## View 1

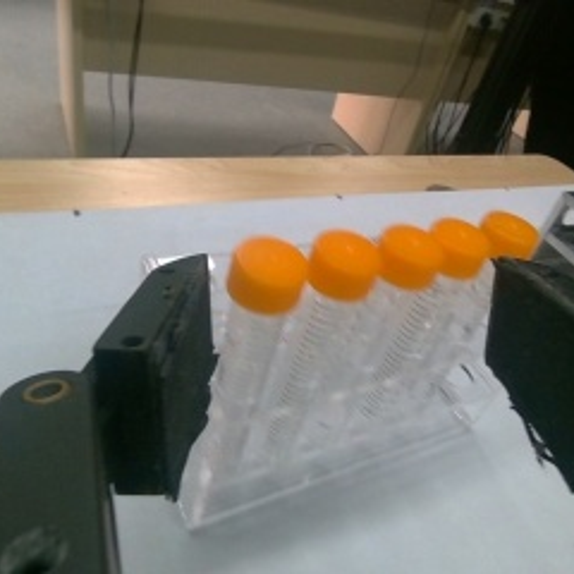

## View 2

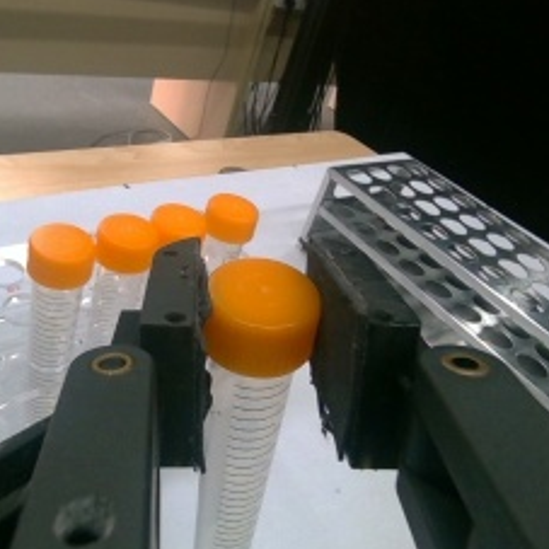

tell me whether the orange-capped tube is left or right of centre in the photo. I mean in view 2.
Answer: Left.
